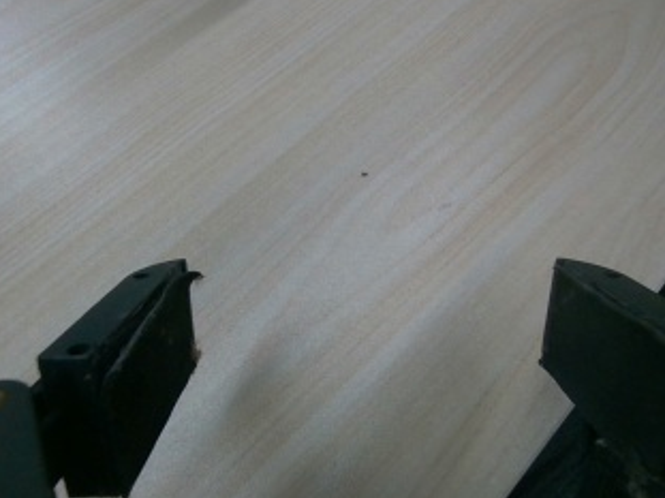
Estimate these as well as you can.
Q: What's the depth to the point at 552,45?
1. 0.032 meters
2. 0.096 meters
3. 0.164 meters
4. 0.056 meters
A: 3.
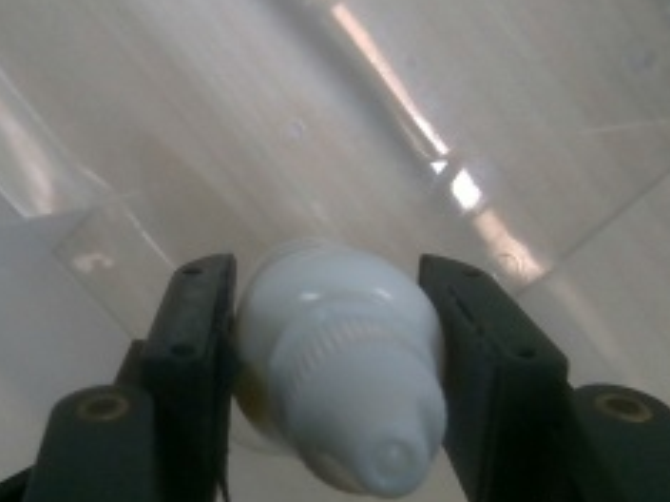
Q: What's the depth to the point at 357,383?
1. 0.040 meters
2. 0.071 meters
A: 2.
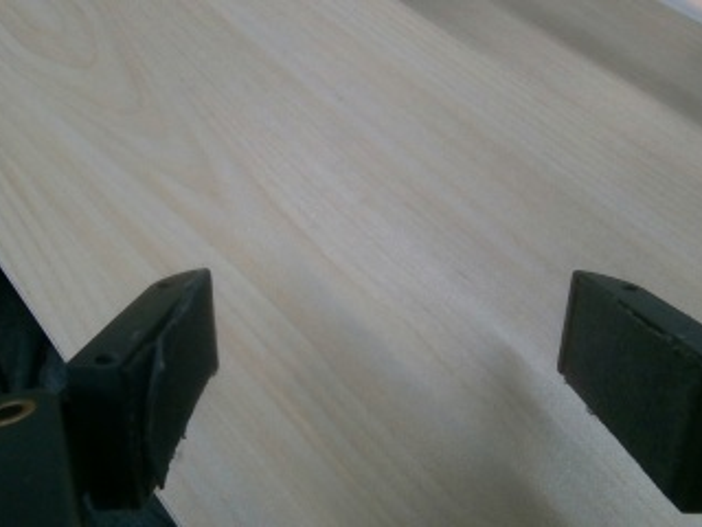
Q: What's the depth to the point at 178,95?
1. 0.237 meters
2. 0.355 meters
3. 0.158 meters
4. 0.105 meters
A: 3.
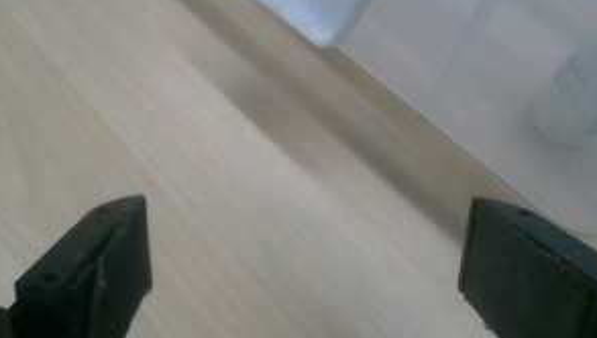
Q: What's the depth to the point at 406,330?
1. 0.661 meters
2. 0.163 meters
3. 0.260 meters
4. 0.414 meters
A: 2.
